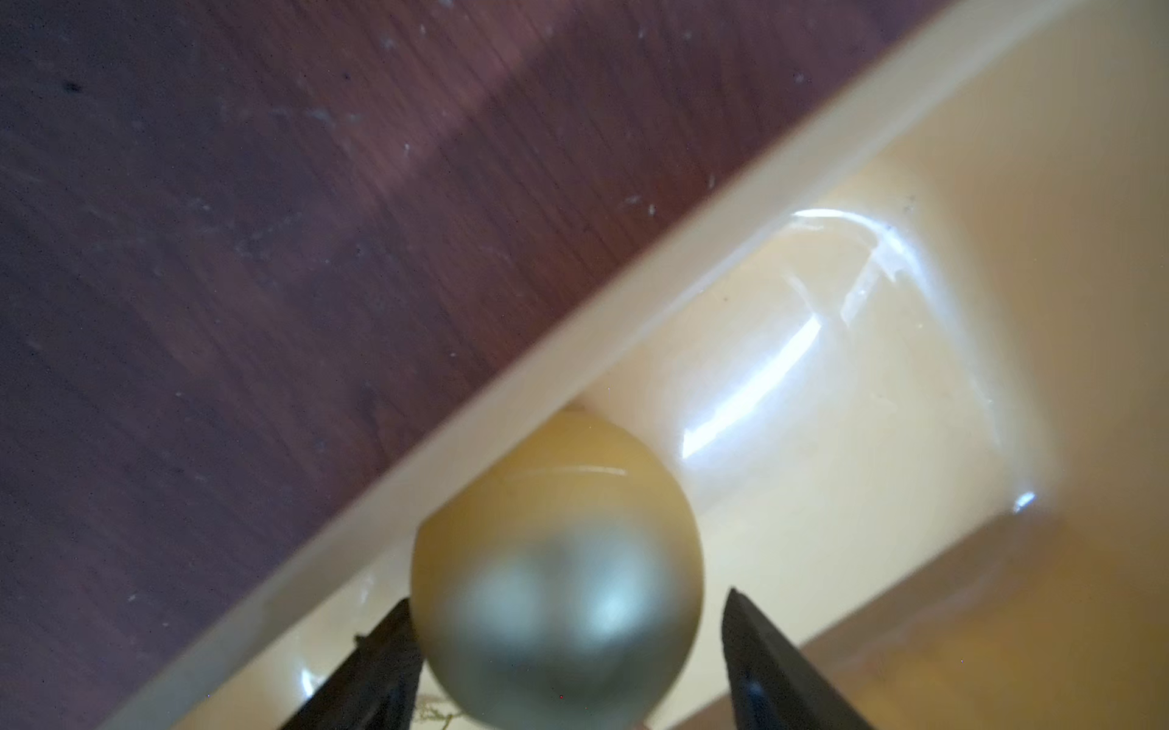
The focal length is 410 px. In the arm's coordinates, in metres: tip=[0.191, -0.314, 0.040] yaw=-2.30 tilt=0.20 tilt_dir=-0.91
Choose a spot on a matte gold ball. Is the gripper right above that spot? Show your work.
Matte gold ball: pixel (603, 645)
Spot straight below the gripper: (572, 534)
Gap right in the picture ~ 0.005 m
Gap up in the picture ~ 0.007 m, ignoring height (the point only appears below the landing spot because of the viewpoint)
Picture right, in the arm's axes = (cos(yaw), sin(yaw)) = (cos(-2.30), sin(-2.30)) = (-0.666, -0.746)
Picture up, in the arm's axes = (-sin(yaw), cos(yaw)) = (0.746, -0.666)
Move = gap right * picture right + gap up * picture up = 0.005 * (-0.666, -0.746) + 0.007 * (0.746, -0.666) = (0.002, -0.008) m
Target = tip + move = (0.191, -0.314) + (0.002, -0.008) = (0.193, -0.322) m
Distance to move = sqrt(0.002**2 + (-0.008)**2) = 0.008 m
Lined up (within 0.02 m)? 0.008 < 0.02, so yes
